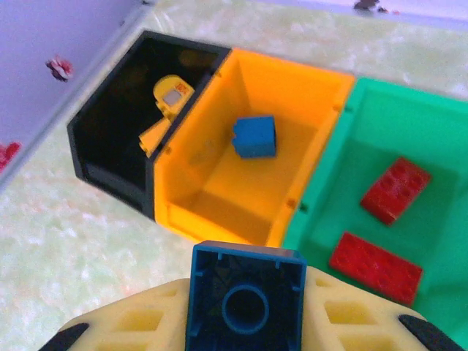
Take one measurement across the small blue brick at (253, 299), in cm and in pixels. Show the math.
Real span ≈ 2.9 cm
Edge pixels: (190, 295), (302, 303)
Span in pixels = √((302 − 190)² + (303 − 295)²) = 112 px
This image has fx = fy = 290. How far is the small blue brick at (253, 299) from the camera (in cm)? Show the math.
Depth = focal length × real span / span in pixels = 290 × 2.9 / 112 = 7.5 cm
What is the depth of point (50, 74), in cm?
47.0
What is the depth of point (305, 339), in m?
0.065
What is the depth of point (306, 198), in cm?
20.0
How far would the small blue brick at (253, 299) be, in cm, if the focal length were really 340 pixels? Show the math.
Depth = focal length × real span / span in pixels = 340 × 2.9 / 112 = 8.8 cm
